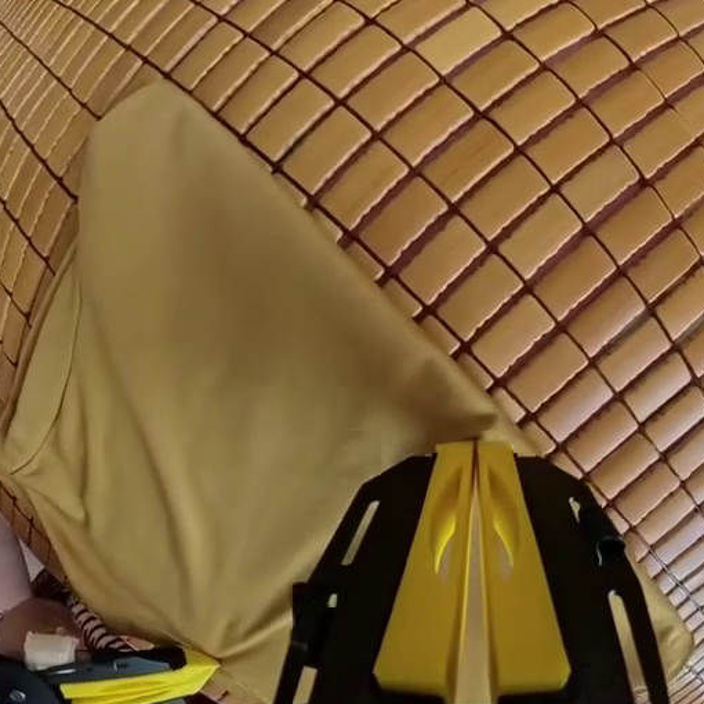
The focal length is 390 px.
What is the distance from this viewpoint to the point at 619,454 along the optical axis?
0.573 ft

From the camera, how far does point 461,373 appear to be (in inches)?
7.45

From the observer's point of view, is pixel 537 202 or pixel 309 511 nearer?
pixel 537 202

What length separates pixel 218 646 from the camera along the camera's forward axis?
9.93 inches

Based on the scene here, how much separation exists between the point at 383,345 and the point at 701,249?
18.3 centimetres

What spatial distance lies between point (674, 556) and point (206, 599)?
34.2cm

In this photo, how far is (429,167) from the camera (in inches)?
7.13

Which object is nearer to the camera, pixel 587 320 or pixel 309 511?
pixel 587 320

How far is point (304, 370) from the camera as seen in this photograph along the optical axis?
205 mm

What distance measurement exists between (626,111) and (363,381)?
20.1 cm

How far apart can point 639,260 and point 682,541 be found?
0.19m

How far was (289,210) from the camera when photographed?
197 mm

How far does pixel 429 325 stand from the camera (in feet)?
0.63

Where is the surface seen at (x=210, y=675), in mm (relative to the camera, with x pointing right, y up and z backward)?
(-147, -262, -258)

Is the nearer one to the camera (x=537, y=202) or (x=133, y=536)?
(x=537, y=202)

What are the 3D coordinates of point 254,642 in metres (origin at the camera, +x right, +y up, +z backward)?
(-0.090, -0.209, -0.242)

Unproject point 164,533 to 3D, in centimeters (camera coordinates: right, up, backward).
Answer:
(-13.6, -11.3, -24.1)

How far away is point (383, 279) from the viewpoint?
0.19m

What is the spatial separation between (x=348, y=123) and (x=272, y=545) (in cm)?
23.9

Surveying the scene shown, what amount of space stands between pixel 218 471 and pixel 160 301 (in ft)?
0.33

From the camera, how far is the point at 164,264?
0.21 meters
